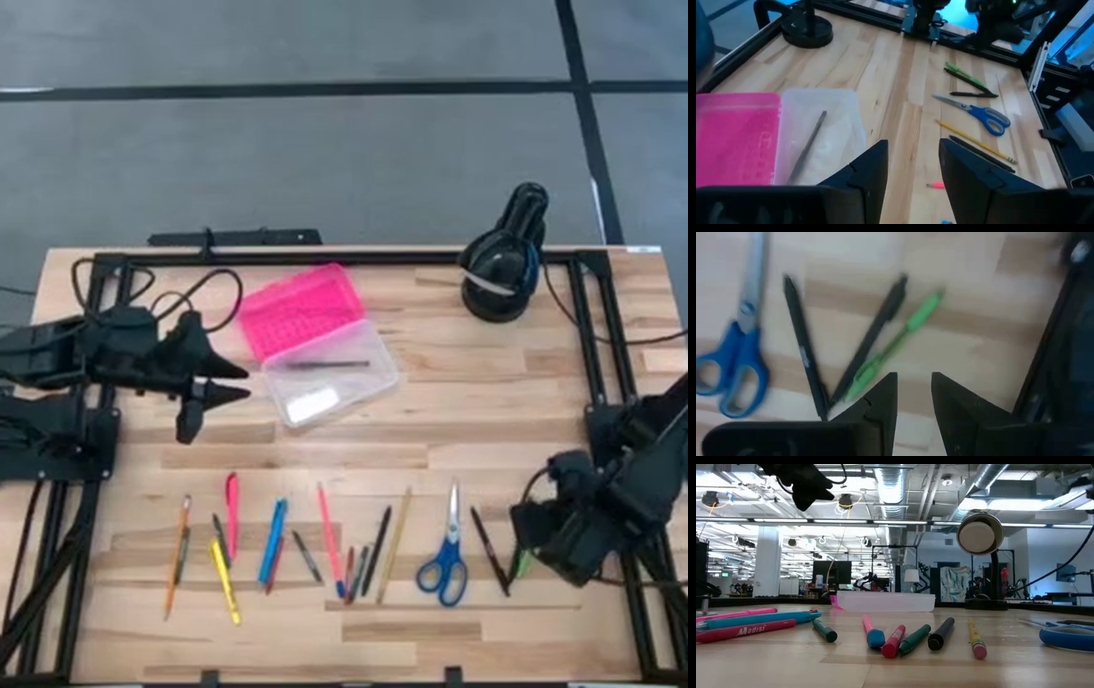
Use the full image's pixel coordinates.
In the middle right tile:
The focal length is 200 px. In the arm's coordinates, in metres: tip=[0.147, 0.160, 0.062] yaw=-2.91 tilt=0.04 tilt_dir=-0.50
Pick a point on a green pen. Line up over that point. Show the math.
Green pen: at (895, 344)
Spot straight below the gripper: (909, 337)
Offset right in the image ≈ -0.013 m
Offset up in the image ≈ -0.006 m
Image right, in the arm's axes = (cos(yaw), sin(yaw)) = (cos(-2.91), sin(-2.91)) = (-0.973, -0.230)
Image up, in the arm's axes = (-sin(yaw), cos(yaw)) = (0.230, -0.973)
Move = offset right × image right + offset up × image up = -0.013 × (-0.973, -0.230) + (-0.006) × (0.230, -0.973) = (0.011, 0.009) m
Goal = tip + move = (0.147, 0.160) + (0.011, 0.009) = (0.158, 0.169) m
Distance to move = √(0.011² + 0.009²) = 0.014 m
Already lined up (within 0.02 m)? 0.014 < 0.02, so yes
